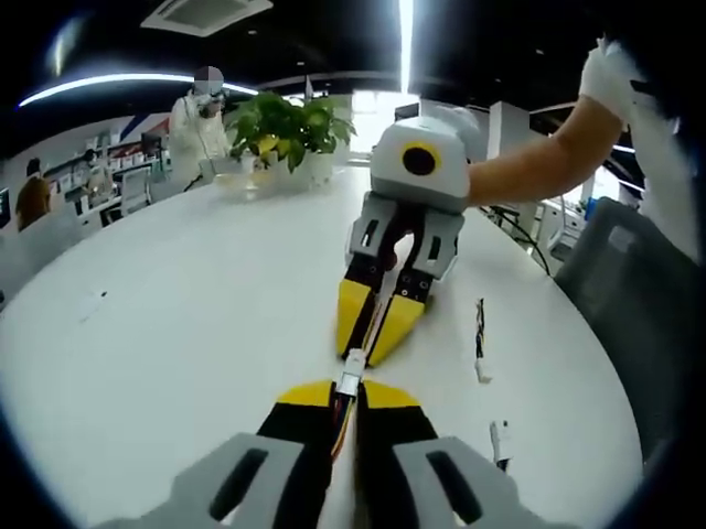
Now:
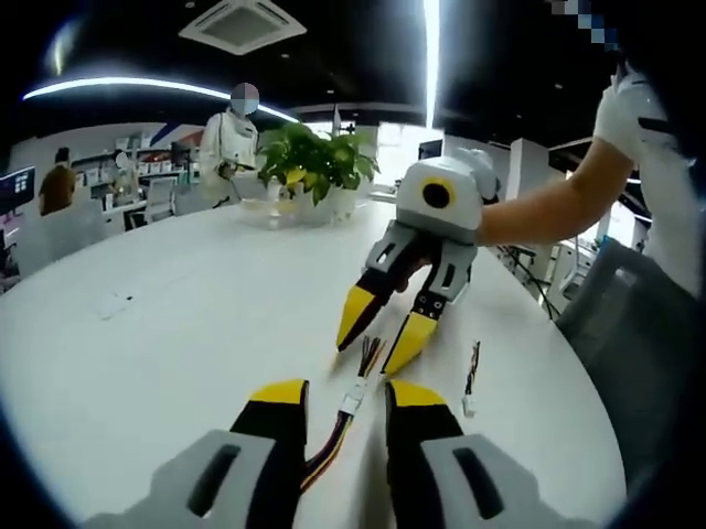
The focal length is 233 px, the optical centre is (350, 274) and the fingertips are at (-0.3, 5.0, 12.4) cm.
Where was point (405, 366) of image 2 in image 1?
[394, 348]
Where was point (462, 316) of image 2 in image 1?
[456, 280]
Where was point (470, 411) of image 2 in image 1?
[485, 377]
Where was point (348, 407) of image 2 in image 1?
[346, 387]
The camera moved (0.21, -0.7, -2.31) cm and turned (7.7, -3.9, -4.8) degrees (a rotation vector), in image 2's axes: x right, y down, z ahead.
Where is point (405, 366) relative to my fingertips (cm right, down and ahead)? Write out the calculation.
Same point in image 1: (394, 348)
Lens distortion: too large to triangulate
Estimated depth: about 18.4 cm
Right of the camera: about 4.7 cm
Down from the camera: about 7.9 cm
From the fingertips = (right, down, depth) - fingertips = (4.7, 7.9, 18.4) - (-0.3, 5.0, 12.4) = (5.0, 2.9, 6.0) cm
Between the fingers? no
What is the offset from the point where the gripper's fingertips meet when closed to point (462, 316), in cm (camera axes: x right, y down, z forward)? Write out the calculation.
Same point in image 1: (456, 280)
Lens distortion: too large to triangulate
Estimated depth: about 26.5 cm
Right of the camera: about 14.1 cm
Down from the camera: about 5.3 cm
From the fingertips = (right, down, depth) - fingertips = (14.1, 5.3, 26.5) - (-0.3, 5.0, 12.4) = (14.4, 0.3, 14.1) cm
Between the fingers? no
